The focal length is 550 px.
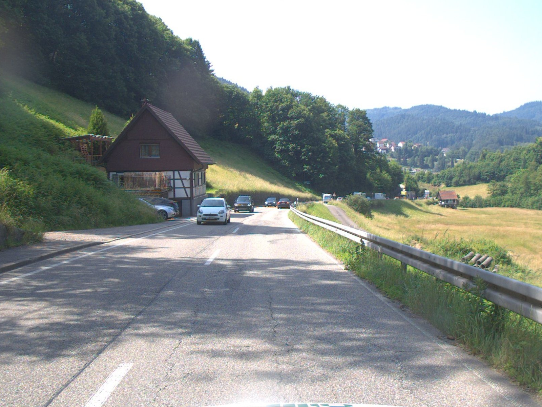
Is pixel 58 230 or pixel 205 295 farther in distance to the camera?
pixel 58 230

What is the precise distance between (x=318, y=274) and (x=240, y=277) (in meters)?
1.67

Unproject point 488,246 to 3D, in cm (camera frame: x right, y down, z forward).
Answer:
(2674, 499, 6678)

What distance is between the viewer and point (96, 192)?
27716 millimetres

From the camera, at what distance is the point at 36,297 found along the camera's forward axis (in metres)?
8.58

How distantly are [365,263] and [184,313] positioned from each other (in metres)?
5.65

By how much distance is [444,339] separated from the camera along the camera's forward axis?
20.1 feet

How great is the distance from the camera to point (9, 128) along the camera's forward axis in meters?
34.7

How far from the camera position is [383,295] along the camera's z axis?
893cm

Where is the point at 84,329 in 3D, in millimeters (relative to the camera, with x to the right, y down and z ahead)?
(-2200, 1422, 6519)

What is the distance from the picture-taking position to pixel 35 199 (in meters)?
22.9

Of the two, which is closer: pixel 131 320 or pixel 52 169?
pixel 131 320

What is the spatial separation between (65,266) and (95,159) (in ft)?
127

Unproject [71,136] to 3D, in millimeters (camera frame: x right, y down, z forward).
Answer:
(-16995, -5414, 46949)

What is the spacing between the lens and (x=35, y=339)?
6.06 metres

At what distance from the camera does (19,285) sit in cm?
975

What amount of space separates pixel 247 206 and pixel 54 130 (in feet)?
66.6

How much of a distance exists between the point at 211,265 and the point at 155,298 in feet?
13.6

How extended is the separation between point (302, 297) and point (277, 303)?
0.66 metres

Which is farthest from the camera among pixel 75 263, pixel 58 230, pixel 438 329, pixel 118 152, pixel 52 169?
pixel 118 152

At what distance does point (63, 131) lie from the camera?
46.2 m

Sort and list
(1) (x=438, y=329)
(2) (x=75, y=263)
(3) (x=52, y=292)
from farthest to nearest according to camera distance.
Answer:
(2) (x=75, y=263)
(3) (x=52, y=292)
(1) (x=438, y=329)

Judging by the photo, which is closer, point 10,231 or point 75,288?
point 75,288
